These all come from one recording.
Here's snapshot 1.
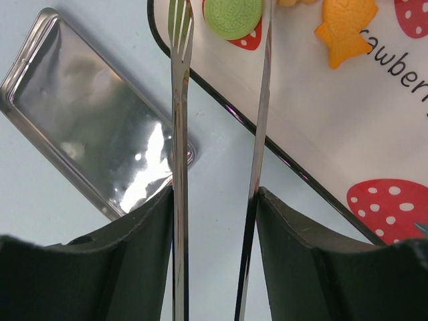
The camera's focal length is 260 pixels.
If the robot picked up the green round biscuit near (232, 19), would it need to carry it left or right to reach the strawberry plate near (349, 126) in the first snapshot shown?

right

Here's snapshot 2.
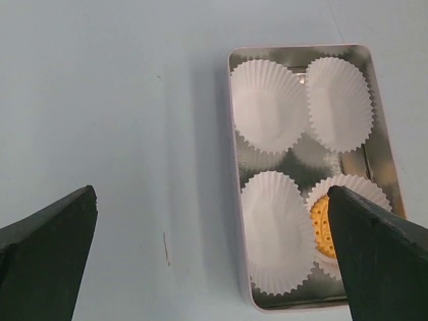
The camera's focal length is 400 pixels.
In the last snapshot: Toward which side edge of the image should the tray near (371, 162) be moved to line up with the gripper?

left

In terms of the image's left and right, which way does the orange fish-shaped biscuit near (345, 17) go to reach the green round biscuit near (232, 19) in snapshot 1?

left

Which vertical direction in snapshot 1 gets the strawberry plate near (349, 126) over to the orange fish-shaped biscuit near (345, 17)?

up

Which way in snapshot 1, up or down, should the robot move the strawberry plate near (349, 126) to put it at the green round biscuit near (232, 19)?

up

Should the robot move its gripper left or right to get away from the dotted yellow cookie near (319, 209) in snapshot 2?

left

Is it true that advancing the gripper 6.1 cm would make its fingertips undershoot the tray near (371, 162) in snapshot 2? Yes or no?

yes

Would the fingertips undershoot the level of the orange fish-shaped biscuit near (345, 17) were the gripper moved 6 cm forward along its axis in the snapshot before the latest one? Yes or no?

yes

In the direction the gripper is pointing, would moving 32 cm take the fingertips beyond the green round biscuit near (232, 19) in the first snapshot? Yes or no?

yes

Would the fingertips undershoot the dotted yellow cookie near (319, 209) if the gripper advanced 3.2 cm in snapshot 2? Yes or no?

yes

